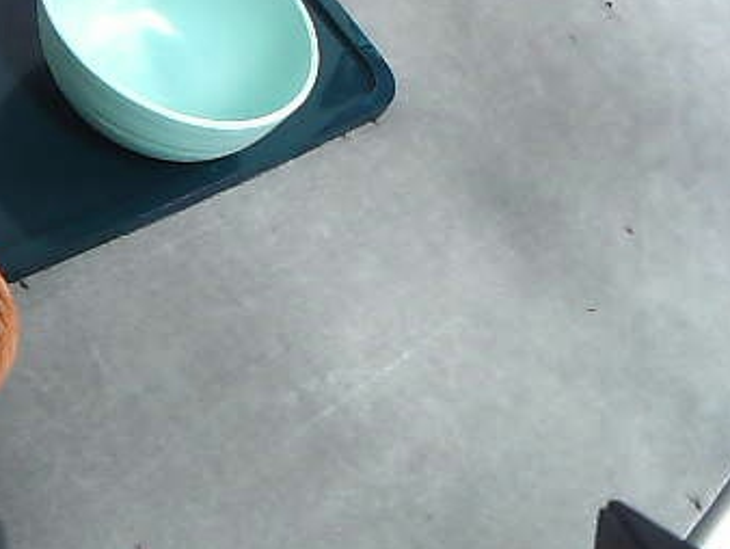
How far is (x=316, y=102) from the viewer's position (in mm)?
500

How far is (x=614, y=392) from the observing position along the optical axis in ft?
1.644

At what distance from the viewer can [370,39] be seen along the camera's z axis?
0.551 meters

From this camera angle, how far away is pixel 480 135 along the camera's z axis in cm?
55.5

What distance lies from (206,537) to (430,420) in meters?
0.122

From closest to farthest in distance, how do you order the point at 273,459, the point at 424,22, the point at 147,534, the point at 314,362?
1. the point at 147,534
2. the point at 273,459
3. the point at 314,362
4. the point at 424,22

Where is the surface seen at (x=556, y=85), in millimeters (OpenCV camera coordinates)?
(117, -116, 615)

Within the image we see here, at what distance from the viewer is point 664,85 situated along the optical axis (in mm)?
672

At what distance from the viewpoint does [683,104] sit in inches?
26.50

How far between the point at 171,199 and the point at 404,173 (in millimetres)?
136

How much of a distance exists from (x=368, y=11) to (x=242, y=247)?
196 mm

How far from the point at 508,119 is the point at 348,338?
0.661 feet

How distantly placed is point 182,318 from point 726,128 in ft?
1.449

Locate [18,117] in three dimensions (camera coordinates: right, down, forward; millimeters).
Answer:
(-146, -66, 408)

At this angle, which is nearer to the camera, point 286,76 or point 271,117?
point 271,117

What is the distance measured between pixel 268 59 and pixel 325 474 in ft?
0.617

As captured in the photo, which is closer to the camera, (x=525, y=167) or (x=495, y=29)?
(x=525, y=167)

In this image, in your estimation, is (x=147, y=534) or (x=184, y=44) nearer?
(x=147, y=534)

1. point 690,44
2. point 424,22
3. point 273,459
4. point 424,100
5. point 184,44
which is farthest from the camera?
point 690,44

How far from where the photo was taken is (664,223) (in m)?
0.595

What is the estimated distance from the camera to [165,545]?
1.142ft

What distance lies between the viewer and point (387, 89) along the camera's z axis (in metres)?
0.525

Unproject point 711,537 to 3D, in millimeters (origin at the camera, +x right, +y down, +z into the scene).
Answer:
(166, 126, 481)
